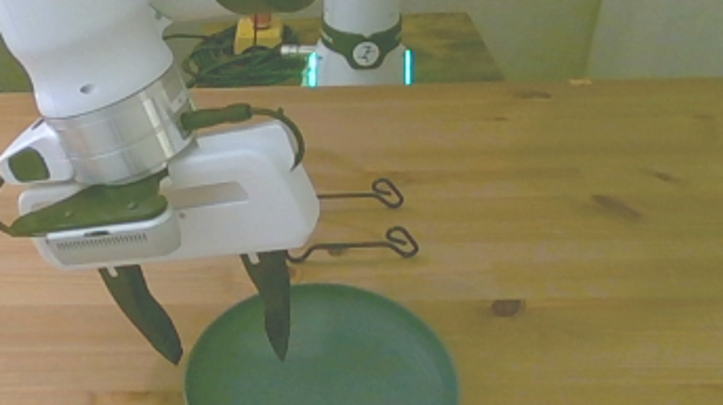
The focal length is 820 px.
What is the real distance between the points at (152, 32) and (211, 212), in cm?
11.6
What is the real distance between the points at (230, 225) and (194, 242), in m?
0.031
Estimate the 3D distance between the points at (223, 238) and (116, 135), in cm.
9.8
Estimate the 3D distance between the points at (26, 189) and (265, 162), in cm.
16.7
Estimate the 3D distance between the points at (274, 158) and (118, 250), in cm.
13.7
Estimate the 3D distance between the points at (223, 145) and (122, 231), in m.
0.104
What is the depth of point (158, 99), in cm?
47.6
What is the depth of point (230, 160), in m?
0.481
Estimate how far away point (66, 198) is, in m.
0.544
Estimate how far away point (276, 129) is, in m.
0.477
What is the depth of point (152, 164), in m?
0.483
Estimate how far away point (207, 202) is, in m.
0.503
